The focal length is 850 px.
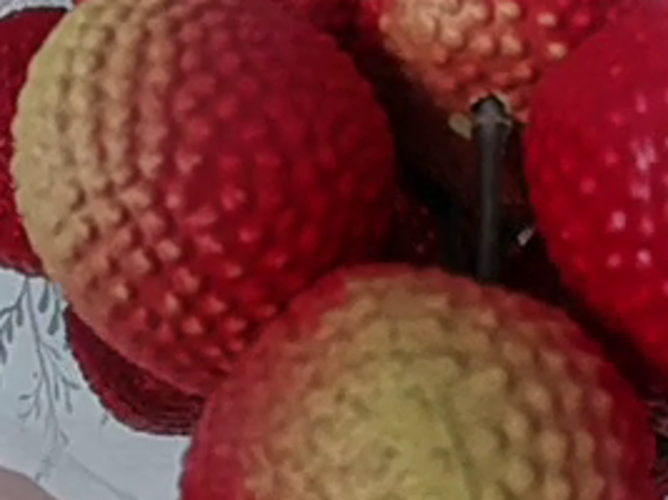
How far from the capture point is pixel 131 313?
0.068 m

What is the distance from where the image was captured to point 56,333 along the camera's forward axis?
0.224 meters

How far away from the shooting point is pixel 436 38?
0.077 metres

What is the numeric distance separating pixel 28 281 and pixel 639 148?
0.665 feet

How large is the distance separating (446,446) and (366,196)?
25 mm

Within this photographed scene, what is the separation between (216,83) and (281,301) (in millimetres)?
18

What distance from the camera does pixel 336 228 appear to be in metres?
0.069

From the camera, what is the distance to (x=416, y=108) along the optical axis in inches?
3.18

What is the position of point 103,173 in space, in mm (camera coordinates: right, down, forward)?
(-18, -6, 65)

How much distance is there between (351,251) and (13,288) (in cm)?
18.4

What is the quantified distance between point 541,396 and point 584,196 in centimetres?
1.7

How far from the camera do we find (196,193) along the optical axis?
64 mm

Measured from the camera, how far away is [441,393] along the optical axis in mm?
54

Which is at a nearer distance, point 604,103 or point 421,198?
point 604,103

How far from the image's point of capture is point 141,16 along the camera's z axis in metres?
0.067

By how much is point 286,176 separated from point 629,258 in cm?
2.7

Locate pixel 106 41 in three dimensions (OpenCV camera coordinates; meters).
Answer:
(-0.019, -0.017, 0.066)

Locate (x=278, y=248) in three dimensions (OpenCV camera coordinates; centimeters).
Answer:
(-0.4, 0.0, 6.7)

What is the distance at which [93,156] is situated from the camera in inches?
2.54

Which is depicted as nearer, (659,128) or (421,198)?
(659,128)

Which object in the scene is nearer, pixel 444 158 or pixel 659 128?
pixel 659 128
